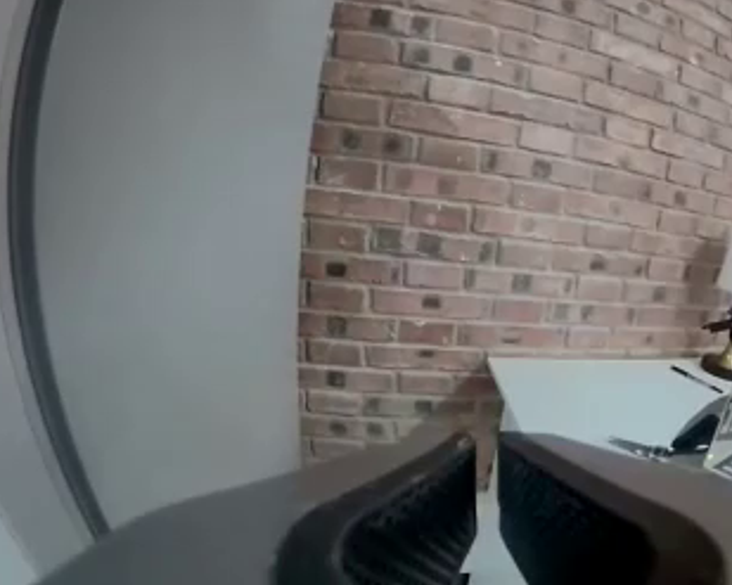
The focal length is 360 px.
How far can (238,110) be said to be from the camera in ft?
1.011

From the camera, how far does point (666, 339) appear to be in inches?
26.36

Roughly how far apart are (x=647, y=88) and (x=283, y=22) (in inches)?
28.15

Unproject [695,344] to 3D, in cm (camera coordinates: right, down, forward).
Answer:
(82.6, 16.6, 66.5)

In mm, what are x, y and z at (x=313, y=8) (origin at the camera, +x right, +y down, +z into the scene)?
(-94, -378, 412)

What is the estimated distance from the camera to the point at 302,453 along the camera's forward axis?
2.697 ft

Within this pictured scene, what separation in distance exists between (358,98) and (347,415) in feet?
2.096

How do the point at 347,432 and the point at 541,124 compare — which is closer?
the point at 541,124

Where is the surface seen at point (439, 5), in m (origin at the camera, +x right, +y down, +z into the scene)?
(0.104, -0.529, 0.530)

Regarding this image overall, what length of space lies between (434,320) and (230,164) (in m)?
0.492

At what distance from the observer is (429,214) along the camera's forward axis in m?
0.645

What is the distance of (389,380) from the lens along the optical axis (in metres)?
0.749

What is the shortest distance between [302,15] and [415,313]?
534 mm

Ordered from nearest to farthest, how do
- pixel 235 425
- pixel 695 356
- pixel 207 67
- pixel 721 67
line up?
pixel 207 67 → pixel 235 425 → pixel 721 67 → pixel 695 356

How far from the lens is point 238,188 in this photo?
35.3 centimetres

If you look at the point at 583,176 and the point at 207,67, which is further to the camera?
the point at 583,176

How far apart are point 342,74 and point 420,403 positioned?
2.214 ft

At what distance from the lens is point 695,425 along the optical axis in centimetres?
30.8

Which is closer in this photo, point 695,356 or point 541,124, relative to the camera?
point 541,124

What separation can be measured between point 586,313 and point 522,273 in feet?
0.605

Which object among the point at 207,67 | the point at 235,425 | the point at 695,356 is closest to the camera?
the point at 207,67

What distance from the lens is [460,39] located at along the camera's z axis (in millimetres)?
545

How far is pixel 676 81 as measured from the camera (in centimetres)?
49.6
